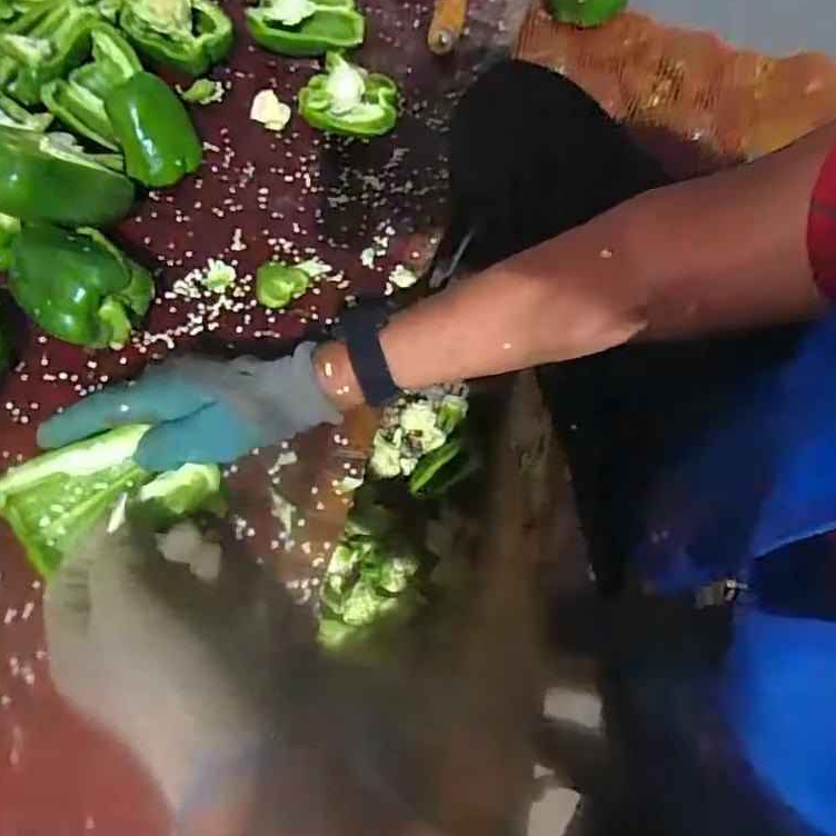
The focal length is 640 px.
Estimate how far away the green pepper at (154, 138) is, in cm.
54.9
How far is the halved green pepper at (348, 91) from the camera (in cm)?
58.1
